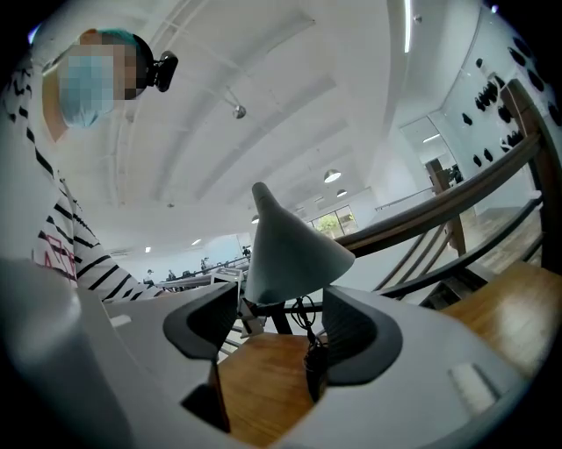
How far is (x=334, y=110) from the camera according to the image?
9.265 ft

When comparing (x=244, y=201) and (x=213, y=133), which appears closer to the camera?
(x=213, y=133)

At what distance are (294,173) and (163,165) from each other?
4486 mm

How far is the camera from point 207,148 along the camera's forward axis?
293.3 cm

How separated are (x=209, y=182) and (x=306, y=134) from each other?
3539mm

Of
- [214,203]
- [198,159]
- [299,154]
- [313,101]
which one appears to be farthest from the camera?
[214,203]

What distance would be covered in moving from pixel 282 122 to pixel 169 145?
2797 millimetres

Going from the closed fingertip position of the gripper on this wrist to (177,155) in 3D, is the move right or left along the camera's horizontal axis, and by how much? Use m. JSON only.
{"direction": "left", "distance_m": 2.536}

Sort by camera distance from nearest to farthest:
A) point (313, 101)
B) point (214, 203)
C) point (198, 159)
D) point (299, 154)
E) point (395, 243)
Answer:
point (395, 243), point (313, 101), point (198, 159), point (299, 154), point (214, 203)

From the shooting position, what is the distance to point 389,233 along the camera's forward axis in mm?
308

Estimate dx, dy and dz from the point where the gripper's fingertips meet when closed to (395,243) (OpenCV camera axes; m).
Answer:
(0.344, 0.008, 0.197)

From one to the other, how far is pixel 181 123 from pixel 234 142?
1.421 meters

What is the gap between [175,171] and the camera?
308.7 centimetres

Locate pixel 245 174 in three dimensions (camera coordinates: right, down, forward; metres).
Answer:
(-1.177, -1.702, 4.538)

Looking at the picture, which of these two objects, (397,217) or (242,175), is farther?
(242,175)

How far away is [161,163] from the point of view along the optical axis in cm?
259.8

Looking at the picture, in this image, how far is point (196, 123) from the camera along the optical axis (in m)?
2.138

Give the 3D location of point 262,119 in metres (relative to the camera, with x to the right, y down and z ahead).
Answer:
(-0.386, -2.474, 2.711)

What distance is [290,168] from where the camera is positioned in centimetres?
484.4

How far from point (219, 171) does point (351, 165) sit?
5671mm

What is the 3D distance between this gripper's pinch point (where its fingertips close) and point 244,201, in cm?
639.0

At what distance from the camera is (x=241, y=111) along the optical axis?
1.584 metres

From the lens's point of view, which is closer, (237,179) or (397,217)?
(397,217)

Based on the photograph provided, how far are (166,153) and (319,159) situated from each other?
4.930 metres

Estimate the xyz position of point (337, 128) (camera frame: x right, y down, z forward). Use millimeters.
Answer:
(1871, -2954, 3448)

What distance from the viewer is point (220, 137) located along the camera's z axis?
109.70 inches
